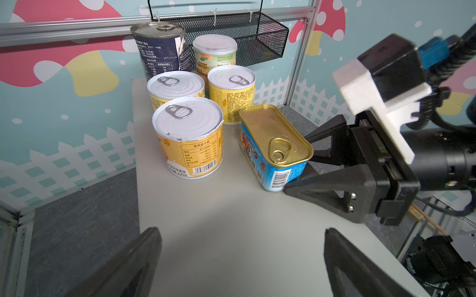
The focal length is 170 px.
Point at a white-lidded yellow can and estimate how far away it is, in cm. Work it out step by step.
Position in the image: (232, 79)
Endpoints: (231, 65), (231, 124)
Span in the image = 124 - 65 = 59 px
Actual span: about 9.4 cm
Distance = focal length * actual span / span in the image = 170 * 9.4 / 59 = 27.1 cm
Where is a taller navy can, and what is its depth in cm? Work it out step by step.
Position in the image: (161, 37)
Endpoints: (139, 52), (187, 42)
Span in the image = sqrt((187 - 139)^2 + (52 - 42)^2) = 49 px
Actual span: about 6.8 cm
Distance = focal length * actual span / span in the image = 170 * 6.8 / 49 = 23.6 cm
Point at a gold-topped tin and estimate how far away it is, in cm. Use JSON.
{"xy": [286, 150], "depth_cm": 17.5}
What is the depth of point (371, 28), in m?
0.603
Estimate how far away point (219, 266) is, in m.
0.143
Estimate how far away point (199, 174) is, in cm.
19.8
